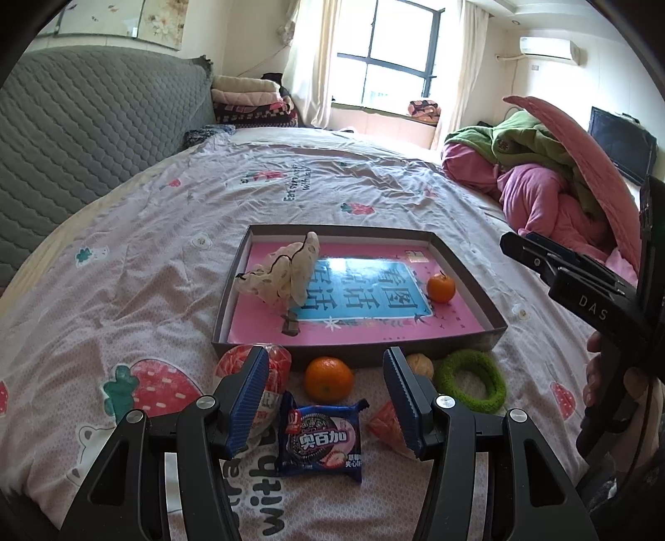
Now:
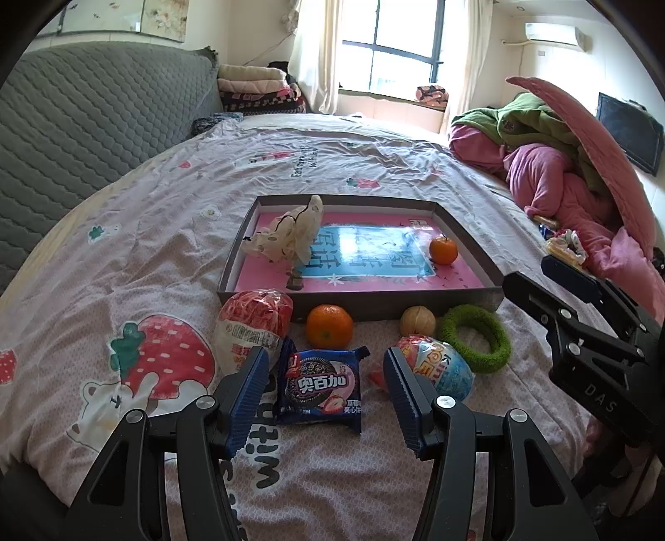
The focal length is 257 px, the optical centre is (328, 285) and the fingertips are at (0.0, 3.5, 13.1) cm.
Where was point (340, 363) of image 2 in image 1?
[341, 419]
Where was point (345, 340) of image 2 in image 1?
[344, 393]
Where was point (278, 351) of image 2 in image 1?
[278, 407]
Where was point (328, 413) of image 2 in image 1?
[330, 467]
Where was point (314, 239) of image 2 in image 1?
[309, 278]
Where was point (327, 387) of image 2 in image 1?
[328, 443]
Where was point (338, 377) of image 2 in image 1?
[339, 432]
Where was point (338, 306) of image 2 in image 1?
[336, 358]
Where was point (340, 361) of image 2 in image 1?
[340, 417]
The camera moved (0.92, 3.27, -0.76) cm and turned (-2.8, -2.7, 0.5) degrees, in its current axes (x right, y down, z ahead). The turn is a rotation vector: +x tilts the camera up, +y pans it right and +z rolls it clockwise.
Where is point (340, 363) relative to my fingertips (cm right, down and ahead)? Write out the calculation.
In image 1: (341, 419)
Lens distortion: too large to triangulate
Depth ~ 18.2 cm
Right of the camera ~ 0.9 cm
Down from the camera ~ 5.7 cm
Offset = (right, down, depth) - fingertips = (0.9, 5.7, 18.2) - (0.0, 3.5, 13.1) = (0.9, 2.2, 5.1) cm
Would the fingertips close on that exact spot? no
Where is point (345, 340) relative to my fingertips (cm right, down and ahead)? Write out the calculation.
In image 1: (344, 393)
Lens distortion: too large to triangulate
Depth ~ 20.2 cm
Right of the camera = (x - centre x) * depth / focal length = (345 - 328) * 20.2 / 257 = 1.3 cm
Down from the camera = (y - centre y) * depth / focal length = (340 - 285) * 20.2 / 257 = 4.3 cm
Offset = (right, down, depth) - fingertips = (1.3, 4.3, 20.2) - (0.0, 3.5, 13.1) = (1.3, 0.8, 7.1) cm
Would the fingertips close on that exact spot? no
